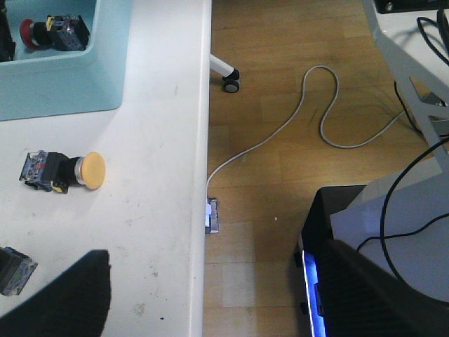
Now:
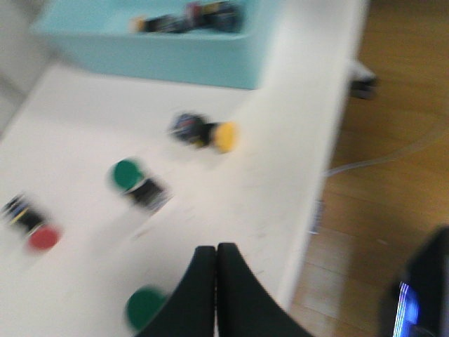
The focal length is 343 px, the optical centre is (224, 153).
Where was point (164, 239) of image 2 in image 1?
hidden
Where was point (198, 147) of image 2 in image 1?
[61, 191]
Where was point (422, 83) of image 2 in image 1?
[276, 69]
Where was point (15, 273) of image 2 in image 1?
out of view
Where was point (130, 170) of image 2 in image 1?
out of view
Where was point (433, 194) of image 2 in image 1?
[306, 164]
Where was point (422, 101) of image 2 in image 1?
[279, 85]
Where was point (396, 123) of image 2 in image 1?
[263, 108]
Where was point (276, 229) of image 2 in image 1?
[171, 260]
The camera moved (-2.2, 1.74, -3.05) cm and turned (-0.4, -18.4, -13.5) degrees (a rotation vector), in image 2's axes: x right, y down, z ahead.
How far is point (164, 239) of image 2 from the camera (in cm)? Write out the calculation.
Match in image 1: hidden, so can't triangulate
Estimated depth ≈ 38.8 cm
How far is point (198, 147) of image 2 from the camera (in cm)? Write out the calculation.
Match in image 1: (61, 191)
Lens distortion: small
Without the rotation = (61, 191) rotated by (0.4, 18.4, 13.5) degrees = (177, 162)
Shift in x = 177 - 198 = -21 px
Pixels from centre = 177 - 224 = -47 px
Depth = (focal length · move right - pixels from centre · move ahead) / shift = (343 · (-2.2) - (-47) · (-3.05)) / (-21) = (-754.6 - 143.35) / (-21) = -897.95 / (-21) = 42.8 cm
